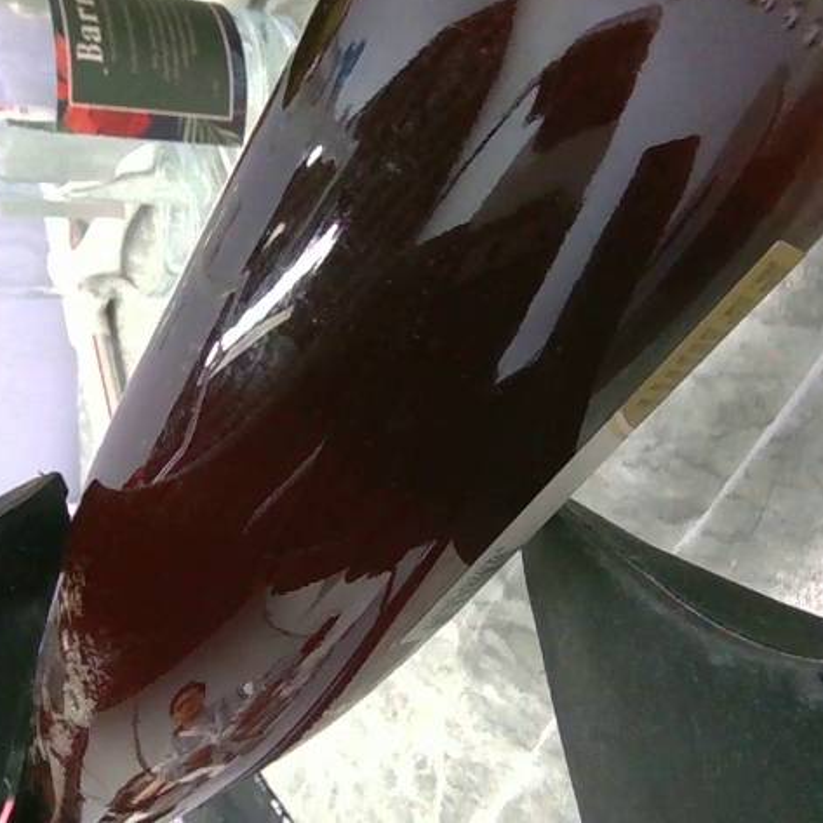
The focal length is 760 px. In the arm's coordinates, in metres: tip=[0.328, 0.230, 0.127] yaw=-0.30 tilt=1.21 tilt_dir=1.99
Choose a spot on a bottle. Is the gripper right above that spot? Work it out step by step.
Bottle: pixel (550, 166)
Spot straight below the gripper: (662, 451)
Gap right in the image ≈ 0.074 m, ignoring height (the point only appears left of the landing spot because of the viewpoint)
Gap up in the image ≈ 0.049 m
Image right, in the arm's axes = (cos(yaw), sin(yaw)) = (cos(-0.30), sin(-0.30)) = (0.955, -0.296)
Image up, in the arm's axes = (-sin(yaw), cos(yaw)) = (0.296, 0.955)
Move = gap right × image right + gap up × image up = 0.074 × (0.955, -0.296) + 0.049 × (0.296, 0.955) = (0.085, 0.025) m
Goal = tip + move = (0.328, 0.230) + (0.085, 0.025) = (0.413, 0.255) m
Distance to move = √(0.085² + 0.025²) = 0.089 m
Lined up (within 0.02 m)? 0.089 ≥ 0.02, so no
